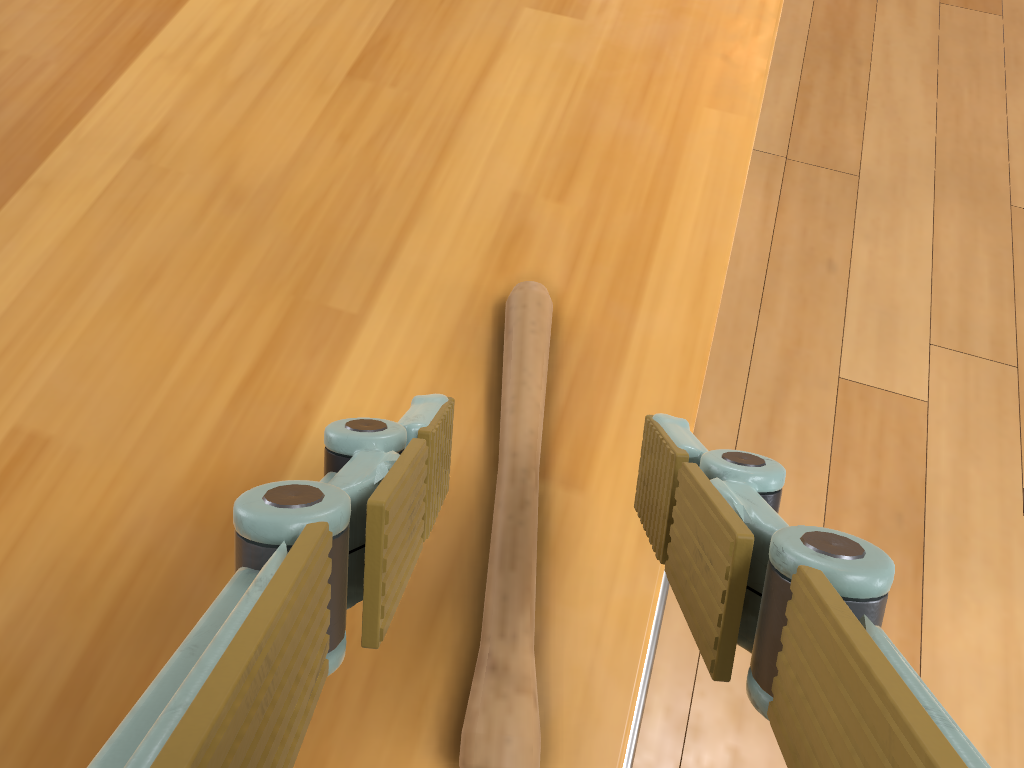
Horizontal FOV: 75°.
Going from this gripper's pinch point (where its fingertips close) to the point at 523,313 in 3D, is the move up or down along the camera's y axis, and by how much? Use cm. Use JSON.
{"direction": "up", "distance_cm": 6.0}

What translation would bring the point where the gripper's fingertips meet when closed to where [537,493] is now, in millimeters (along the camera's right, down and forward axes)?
(0, 18, 79)

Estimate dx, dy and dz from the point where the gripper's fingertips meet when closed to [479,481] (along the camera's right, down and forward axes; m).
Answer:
(-0.024, 0.015, 0.097)

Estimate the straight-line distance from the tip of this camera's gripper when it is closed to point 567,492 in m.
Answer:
0.099

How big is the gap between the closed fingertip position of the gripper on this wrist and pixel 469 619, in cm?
10.0

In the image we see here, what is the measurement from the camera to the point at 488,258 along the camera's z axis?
0.352 meters

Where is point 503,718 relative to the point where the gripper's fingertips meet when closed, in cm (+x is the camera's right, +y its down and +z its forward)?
(-1.3, 8.6, 2.9)

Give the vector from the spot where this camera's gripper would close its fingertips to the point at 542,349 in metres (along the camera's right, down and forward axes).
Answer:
(0.004, -0.043, 0.107)

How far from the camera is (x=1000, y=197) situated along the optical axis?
1.622 m

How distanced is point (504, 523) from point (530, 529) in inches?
0.41

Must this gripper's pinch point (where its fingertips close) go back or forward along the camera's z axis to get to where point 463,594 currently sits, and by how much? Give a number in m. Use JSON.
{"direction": "forward", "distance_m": 0.074}

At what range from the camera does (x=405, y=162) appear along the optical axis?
1.254ft

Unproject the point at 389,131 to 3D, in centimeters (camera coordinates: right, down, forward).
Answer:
(-7.2, -14.7, 39.3)

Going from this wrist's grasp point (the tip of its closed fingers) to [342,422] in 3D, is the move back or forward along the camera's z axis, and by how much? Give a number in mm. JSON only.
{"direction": "back", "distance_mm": 22}

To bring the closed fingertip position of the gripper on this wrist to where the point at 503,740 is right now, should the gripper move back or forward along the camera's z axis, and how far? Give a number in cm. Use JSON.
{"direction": "forward", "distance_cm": 2.6}

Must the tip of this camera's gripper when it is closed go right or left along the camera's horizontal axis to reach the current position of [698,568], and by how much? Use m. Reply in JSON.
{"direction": "right", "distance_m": 0.031}

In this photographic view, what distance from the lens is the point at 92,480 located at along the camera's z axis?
0.951 ft

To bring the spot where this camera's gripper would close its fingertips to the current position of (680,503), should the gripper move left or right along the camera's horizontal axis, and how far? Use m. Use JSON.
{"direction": "right", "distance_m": 0.032}

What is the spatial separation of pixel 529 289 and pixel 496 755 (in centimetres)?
19.2
